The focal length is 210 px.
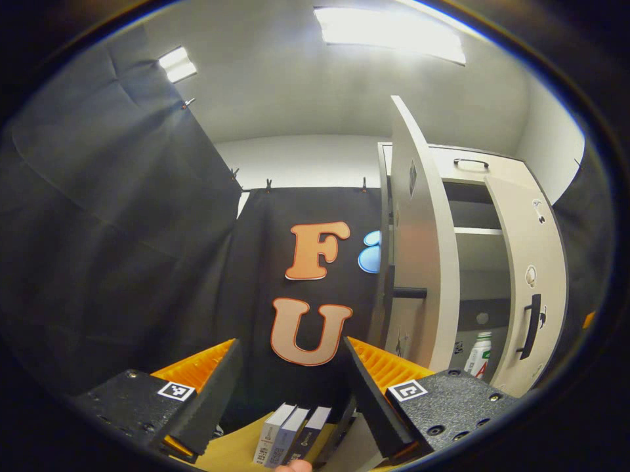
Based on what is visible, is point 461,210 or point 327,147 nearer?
point 461,210

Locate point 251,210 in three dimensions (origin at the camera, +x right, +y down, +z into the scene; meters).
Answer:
(-0.344, -0.157, 1.091)

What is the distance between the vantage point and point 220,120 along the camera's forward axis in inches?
69.88

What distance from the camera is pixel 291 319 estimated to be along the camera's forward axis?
79.5cm

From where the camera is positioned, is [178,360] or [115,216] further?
[178,360]

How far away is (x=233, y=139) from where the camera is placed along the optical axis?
6.802 ft

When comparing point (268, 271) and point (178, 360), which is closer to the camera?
point (178, 360)

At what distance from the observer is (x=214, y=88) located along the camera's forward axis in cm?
132.8

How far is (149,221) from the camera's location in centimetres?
44.7

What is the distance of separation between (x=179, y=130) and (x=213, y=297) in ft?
2.476

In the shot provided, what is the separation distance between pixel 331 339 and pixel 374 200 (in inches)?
29.28

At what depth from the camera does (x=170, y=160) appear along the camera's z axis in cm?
50.7

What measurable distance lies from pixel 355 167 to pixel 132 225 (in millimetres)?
1546

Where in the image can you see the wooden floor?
[230, 456]

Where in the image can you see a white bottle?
(479, 354)

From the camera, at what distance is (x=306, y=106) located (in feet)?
5.282

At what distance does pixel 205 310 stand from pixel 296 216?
656mm

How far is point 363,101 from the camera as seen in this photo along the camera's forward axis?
1.477 metres

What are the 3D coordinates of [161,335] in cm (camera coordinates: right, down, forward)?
(-46.5, 35.1, 44.7)
